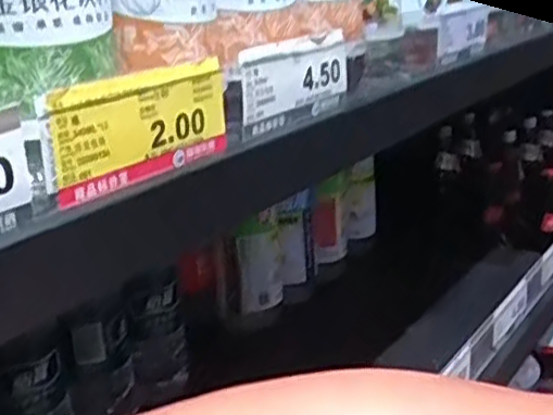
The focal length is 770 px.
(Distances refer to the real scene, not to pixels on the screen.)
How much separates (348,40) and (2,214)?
230mm

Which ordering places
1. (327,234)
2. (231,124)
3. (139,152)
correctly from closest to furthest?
(139,152)
(231,124)
(327,234)

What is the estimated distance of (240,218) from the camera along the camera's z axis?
0.727 m

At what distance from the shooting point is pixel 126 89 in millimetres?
273

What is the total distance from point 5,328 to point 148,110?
28.8 cm

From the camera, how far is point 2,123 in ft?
0.765

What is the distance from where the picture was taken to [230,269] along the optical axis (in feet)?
2.469

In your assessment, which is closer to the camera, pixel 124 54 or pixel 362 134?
pixel 124 54

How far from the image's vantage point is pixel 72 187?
0.851 feet

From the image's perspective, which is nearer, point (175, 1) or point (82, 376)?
point (175, 1)

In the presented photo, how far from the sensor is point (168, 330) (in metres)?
0.642

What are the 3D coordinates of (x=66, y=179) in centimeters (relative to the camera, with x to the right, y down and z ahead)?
(-7.0, -0.9, 25.6)

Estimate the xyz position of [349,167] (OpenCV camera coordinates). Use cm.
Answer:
(8.0, -4.3, 84.2)

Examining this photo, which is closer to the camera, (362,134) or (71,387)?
(71,387)

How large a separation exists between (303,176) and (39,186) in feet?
1.761

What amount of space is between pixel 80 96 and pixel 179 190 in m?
0.433

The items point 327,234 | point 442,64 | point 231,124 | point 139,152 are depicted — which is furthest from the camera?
point 327,234

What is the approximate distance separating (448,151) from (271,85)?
0.949 metres

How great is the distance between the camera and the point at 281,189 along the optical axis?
2.478ft

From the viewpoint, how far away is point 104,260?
1.882ft

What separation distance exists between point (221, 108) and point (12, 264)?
265 millimetres

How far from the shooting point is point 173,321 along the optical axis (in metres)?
0.643

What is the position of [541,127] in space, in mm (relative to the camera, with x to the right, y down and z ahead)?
(408, -123, 1191)
